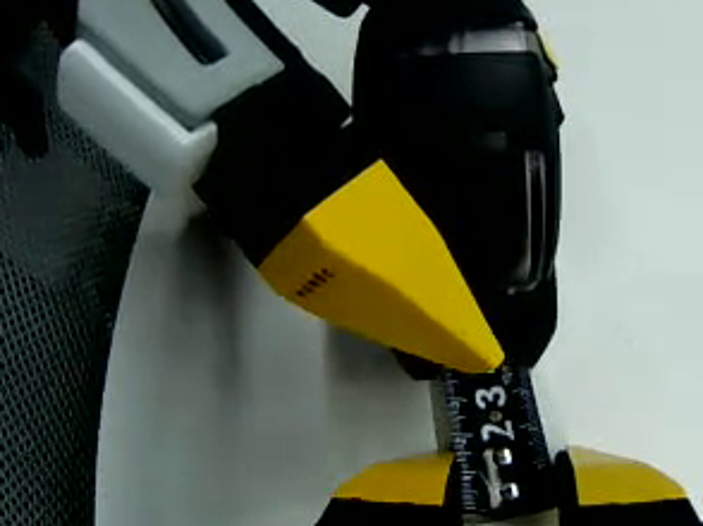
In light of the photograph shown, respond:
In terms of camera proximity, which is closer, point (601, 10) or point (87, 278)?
point (87, 278)

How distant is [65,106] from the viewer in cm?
7.9

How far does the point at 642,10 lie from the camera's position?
0.725 ft

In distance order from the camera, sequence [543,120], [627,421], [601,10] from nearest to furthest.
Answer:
[543,120]
[627,421]
[601,10]

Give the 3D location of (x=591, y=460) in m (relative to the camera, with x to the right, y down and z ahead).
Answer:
(0.048, 0.044, 0.094)

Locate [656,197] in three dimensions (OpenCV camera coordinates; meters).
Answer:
(0.107, -0.022, 0.156)

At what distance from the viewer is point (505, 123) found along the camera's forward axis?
95 millimetres

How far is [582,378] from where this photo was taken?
5.14 inches

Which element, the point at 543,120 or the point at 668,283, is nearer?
the point at 543,120

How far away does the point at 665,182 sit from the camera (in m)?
0.158

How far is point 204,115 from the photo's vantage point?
0.080 m

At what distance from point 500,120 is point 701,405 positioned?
0.099 metres

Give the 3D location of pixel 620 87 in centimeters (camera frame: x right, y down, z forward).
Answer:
(11.5, -7.7, 19.0)

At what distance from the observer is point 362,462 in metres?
0.136

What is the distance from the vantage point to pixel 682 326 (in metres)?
0.129

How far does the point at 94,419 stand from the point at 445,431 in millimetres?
132

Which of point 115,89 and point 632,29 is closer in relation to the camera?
point 115,89

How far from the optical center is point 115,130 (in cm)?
8.0

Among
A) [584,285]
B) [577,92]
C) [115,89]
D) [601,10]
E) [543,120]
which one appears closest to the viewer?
[115,89]

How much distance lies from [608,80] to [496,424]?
16.5cm

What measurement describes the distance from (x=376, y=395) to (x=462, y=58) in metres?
0.095

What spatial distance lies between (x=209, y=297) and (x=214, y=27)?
114 millimetres

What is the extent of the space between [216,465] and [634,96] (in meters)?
0.215
